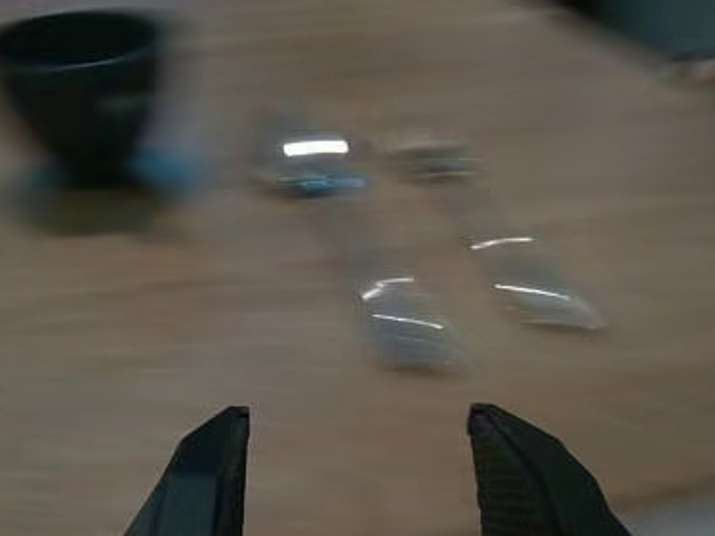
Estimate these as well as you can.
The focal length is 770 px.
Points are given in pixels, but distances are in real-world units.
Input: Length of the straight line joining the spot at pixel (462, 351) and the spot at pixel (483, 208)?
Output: 4.1 inches
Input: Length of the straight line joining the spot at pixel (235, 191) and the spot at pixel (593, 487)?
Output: 11.5 inches
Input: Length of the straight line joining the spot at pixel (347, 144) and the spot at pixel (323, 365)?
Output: 7.2 inches
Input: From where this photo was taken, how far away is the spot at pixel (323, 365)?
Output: 10.1 inches
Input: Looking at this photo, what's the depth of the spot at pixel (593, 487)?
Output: 3.3 inches
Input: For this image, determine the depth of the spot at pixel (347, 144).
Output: 16.2 inches
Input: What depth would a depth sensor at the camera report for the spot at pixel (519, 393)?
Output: 9.7 inches
